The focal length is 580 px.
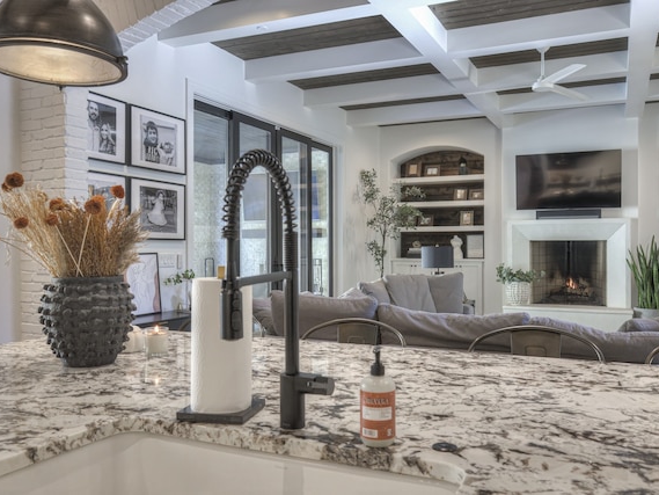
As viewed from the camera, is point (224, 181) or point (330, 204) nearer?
point (224, 181)

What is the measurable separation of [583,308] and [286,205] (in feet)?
22.2

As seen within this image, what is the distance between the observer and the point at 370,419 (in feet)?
2.94

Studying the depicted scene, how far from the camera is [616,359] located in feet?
8.62

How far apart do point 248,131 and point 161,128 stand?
1451 millimetres

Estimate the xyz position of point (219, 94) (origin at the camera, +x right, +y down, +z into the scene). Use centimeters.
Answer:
(-100, -139, 531)

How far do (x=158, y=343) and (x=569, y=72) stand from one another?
447cm

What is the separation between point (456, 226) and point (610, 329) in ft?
8.12

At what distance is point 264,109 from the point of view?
602cm

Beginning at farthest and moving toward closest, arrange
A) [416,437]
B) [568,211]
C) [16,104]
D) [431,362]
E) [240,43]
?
[568,211], [240,43], [16,104], [431,362], [416,437]

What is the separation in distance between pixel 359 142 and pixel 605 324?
394 centimetres

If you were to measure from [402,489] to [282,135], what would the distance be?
5849 mm

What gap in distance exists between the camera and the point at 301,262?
694 centimetres

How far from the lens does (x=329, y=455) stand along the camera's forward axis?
92 cm

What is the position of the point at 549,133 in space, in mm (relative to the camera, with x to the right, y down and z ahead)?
(2875, -1483, 7573)

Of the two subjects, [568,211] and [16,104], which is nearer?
[16,104]

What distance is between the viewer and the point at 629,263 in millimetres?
7008

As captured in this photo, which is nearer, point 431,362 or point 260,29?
point 431,362

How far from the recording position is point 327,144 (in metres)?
7.45

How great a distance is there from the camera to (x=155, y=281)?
14.6ft

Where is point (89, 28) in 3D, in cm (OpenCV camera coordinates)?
(-62, -56, 150)

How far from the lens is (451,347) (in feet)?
9.67

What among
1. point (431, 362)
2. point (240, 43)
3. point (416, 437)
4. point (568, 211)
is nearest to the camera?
point (416, 437)
